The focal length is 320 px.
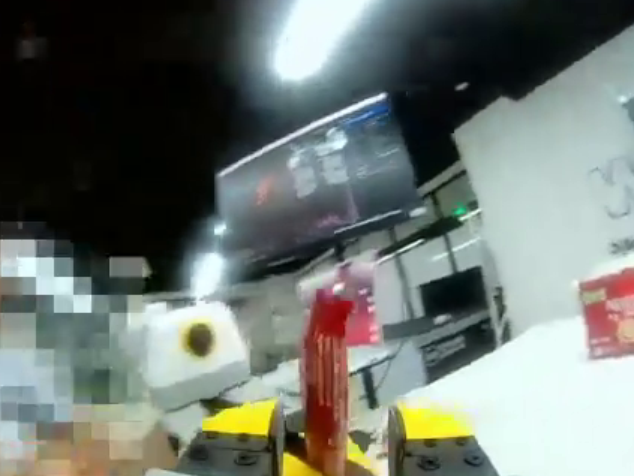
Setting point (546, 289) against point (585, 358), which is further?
point (546, 289)

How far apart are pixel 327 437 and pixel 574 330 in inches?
40.55

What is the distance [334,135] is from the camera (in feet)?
2.725

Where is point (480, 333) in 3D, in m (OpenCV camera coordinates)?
(1.411, 0.816, 2.402)

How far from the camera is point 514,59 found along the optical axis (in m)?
1.952

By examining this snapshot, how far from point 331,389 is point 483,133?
3227 mm

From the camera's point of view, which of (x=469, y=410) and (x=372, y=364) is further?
(x=372, y=364)

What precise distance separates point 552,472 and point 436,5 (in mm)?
2295

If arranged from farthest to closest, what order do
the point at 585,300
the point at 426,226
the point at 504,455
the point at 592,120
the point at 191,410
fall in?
the point at 426,226
the point at 592,120
the point at 585,300
the point at 504,455
the point at 191,410

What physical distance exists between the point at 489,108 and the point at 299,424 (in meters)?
3.250

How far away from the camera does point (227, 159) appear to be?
9.378 ft

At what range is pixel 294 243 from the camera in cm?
86.4

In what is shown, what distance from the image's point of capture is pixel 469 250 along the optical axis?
3622 mm

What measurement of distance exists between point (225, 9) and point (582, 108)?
9.318 ft

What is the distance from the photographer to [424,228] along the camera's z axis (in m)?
4.315

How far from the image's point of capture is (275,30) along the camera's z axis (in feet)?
5.439

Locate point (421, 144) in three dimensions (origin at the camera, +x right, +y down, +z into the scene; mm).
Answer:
(1135, -1042, 3249)

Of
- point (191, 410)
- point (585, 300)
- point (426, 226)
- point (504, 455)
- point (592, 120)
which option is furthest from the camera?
point (426, 226)

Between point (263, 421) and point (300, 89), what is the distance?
244.6cm

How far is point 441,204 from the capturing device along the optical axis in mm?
4042

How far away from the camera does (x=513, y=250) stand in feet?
8.087

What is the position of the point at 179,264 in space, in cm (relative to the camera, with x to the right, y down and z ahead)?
(-217.1, 38.8, 465.5)
